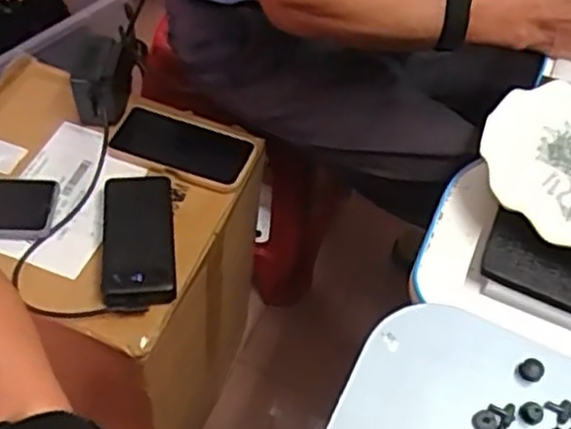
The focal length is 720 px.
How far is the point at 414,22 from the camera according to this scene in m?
0.666

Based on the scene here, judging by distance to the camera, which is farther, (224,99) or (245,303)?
(245,303)

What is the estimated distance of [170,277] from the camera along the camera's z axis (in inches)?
28.39

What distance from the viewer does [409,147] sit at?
0.809 meters

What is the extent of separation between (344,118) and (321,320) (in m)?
0.519

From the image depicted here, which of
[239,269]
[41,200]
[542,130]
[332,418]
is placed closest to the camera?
[332,418]

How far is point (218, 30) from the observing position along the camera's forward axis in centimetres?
79.9

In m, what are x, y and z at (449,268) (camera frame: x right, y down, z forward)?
(0.129, 0.042, 0.568)

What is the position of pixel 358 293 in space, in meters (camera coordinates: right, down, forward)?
(0.128, 0.139, 1.266)

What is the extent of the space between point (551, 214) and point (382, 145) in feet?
0.925

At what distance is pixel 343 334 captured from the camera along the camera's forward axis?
1.223m

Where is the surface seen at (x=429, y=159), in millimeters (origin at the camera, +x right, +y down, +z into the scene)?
(160, -60, 802)

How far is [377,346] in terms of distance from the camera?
42.6 centimetres

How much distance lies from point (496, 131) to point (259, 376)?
27.43 inches

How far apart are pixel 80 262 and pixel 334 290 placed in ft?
2.051

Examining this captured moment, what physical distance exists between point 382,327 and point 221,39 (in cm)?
47.1

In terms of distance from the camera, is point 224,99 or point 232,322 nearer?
point 224,99

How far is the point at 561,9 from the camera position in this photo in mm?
674

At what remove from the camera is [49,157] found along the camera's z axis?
82.2cm

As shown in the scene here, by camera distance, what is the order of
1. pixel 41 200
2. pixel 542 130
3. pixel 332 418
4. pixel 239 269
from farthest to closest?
pixel 239 269 > pixel 41 200 > pixel 542 130 > pixel 332 418

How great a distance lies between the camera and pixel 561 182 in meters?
0.583

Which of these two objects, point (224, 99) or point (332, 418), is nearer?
point (332, 418)

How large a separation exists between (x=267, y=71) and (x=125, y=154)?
187 millimetres
